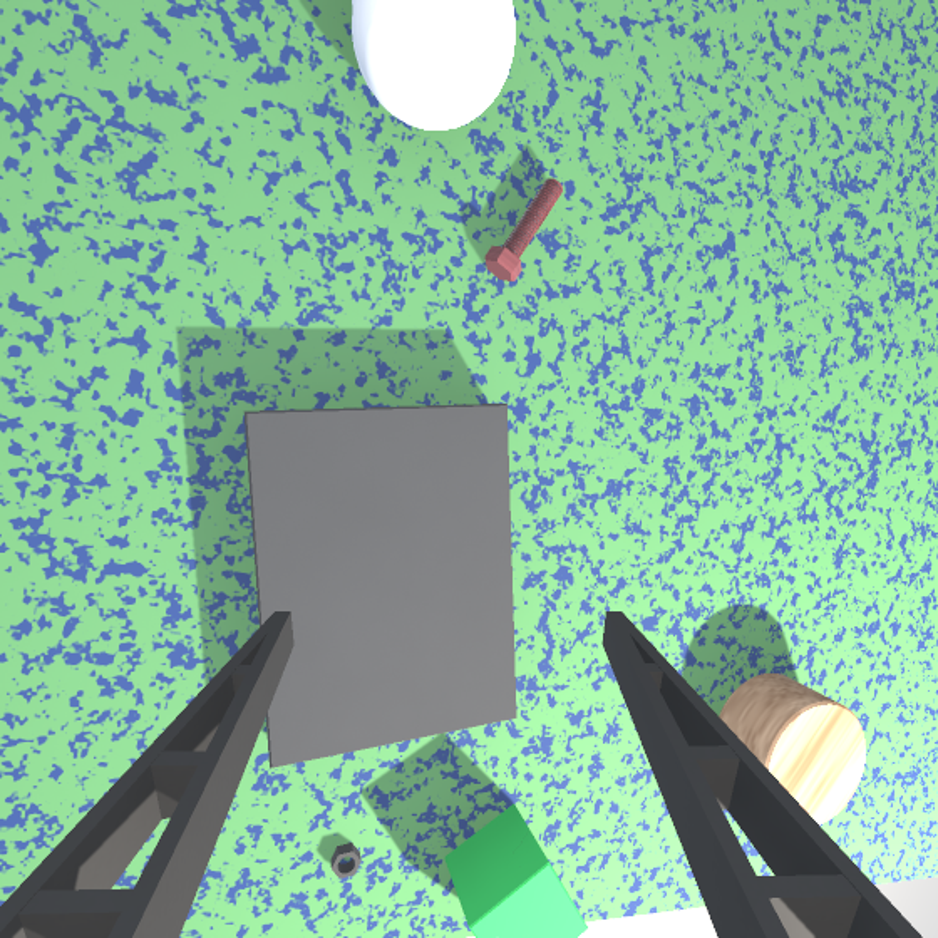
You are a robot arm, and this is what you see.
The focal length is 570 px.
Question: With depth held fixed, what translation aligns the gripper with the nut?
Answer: left by 4 centimeters and down by 15 centimeters

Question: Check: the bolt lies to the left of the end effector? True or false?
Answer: false

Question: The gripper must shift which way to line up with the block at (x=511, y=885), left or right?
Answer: right

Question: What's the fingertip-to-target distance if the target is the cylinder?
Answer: 21 centimeters

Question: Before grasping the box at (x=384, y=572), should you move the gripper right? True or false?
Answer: false

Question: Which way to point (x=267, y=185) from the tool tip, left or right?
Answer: left

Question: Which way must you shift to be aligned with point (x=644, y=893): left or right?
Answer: right

